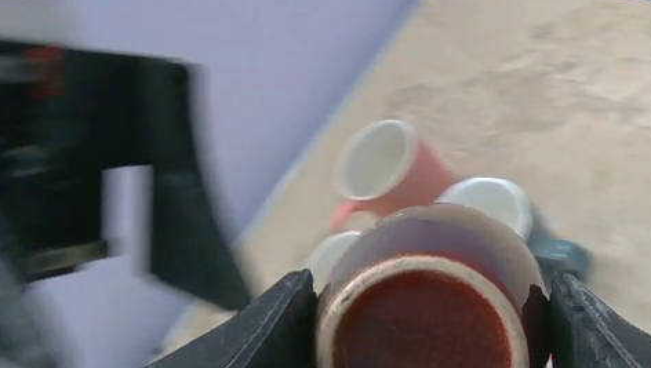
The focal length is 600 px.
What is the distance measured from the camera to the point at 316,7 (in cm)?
80.0

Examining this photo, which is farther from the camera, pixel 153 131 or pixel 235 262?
pixel 153 131

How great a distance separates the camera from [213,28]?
0.747 meters

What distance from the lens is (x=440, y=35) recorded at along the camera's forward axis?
2.425 ft

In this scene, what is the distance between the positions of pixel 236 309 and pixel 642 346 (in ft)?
0.631

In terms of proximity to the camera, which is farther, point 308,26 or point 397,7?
point 397,7

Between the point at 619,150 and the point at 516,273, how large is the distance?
433mm

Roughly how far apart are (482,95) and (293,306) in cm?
55.8

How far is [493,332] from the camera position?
0.107m

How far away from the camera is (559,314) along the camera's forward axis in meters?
0.118

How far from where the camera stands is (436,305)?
0.111 meters

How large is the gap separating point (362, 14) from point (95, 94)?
61.5cm

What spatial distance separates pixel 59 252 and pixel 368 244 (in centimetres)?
19.1

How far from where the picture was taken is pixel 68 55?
25.9cm

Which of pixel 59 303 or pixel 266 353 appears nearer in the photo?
pixel 266 353

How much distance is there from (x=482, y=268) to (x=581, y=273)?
303 mm

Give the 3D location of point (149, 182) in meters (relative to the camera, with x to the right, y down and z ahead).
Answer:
(-0.076, 0.000, 0.284)

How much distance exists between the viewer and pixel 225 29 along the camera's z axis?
2.474 ft

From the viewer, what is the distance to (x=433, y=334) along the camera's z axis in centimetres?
11.1

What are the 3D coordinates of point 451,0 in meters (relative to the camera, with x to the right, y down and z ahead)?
(0.162, -0.235, 0.761)

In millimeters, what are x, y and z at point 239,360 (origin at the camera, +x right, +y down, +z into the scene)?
(-12, 26, 92)

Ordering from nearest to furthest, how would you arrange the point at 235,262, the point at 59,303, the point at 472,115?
the point at 235,262 → the point at 472,115 → the point at 59,303

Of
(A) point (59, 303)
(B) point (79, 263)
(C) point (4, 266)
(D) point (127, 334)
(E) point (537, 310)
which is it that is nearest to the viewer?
(E) point (537, 310)
